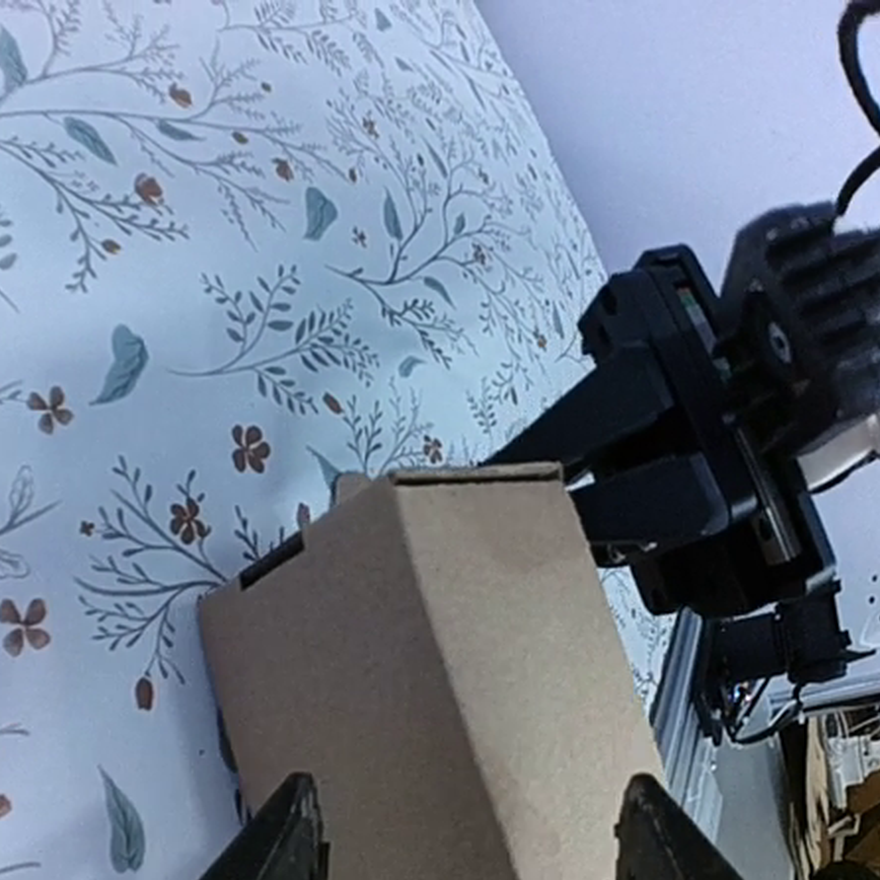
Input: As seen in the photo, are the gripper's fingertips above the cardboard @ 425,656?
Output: No.
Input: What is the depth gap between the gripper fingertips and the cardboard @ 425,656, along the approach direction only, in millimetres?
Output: Looks like 25 mm.
